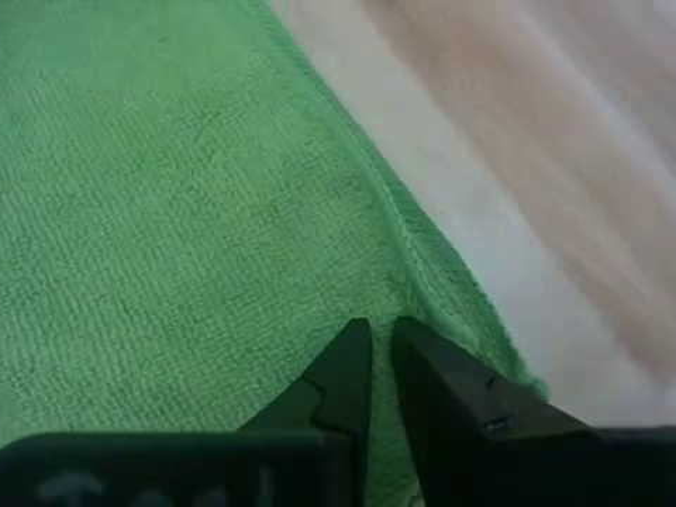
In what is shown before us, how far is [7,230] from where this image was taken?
0.106 m

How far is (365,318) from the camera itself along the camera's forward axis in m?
0.100

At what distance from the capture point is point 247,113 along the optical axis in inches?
4.51

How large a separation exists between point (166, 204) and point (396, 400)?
6.8 cm

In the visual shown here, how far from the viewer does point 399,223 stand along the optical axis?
0.103 meters

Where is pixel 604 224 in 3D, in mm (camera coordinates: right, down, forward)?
(63, -7, 108)

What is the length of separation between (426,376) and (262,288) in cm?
4.1

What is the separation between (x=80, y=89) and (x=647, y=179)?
0.471 ft

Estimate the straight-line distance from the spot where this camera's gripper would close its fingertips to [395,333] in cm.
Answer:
0.9

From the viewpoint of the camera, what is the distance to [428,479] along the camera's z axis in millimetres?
84

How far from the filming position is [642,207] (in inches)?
4.29

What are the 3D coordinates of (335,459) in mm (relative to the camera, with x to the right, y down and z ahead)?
(0, 17, 39)

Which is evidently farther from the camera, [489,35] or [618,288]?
[489,35]

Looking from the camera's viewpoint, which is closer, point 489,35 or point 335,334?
point 335,334

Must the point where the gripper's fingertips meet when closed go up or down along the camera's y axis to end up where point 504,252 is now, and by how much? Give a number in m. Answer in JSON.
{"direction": "up", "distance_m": 0.019}

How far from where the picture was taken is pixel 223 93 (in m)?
0.116

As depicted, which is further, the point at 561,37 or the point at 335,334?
the point at 561,37

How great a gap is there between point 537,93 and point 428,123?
0.098ft

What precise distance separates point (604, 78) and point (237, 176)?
0.099 m

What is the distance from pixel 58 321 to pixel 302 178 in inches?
2.49

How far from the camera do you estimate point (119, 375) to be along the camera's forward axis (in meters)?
0.097

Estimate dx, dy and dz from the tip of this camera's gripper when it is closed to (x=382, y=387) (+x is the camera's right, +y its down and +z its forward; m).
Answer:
(-0.001, 0.009, -0.013)

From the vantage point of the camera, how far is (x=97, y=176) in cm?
11.0

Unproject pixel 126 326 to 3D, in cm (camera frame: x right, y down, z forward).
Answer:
(-4.6, 1.6, 10.0)

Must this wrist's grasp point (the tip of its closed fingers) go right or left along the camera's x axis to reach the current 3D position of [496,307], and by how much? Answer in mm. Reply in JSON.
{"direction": "right", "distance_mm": 25}
